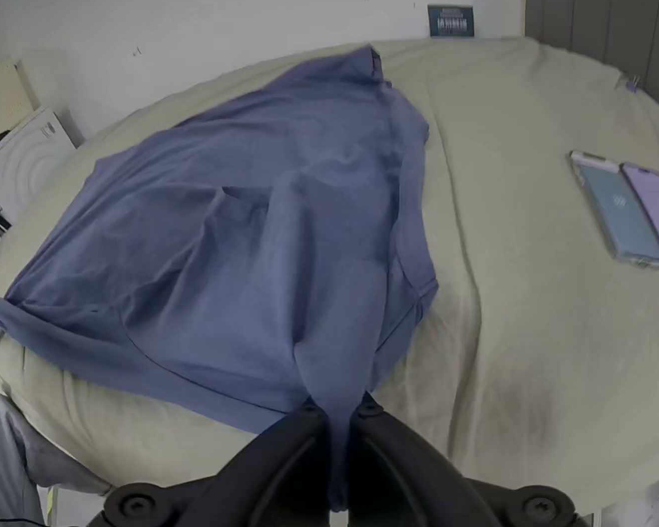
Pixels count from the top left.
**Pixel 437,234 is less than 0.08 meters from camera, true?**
No

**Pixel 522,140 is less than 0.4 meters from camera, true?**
Yes

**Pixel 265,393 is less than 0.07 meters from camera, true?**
No

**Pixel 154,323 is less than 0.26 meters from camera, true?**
Yes

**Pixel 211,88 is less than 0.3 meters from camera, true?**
No

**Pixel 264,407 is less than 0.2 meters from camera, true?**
Yes

